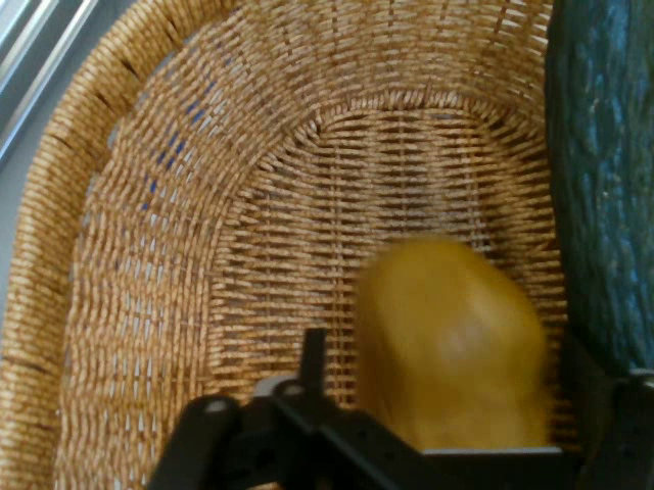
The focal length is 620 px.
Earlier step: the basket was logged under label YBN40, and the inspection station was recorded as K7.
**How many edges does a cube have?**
A cube has twelve edges.

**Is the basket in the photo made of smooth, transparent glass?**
No, the basket is made of a woven, opaque material.

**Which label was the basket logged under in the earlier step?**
YBN40

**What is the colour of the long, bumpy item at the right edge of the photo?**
Dark green

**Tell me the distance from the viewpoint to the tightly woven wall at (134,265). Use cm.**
22.9 centimeters

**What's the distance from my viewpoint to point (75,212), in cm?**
20.7 centimeters

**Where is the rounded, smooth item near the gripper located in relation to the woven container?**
The rounded item is inside the woven basket.

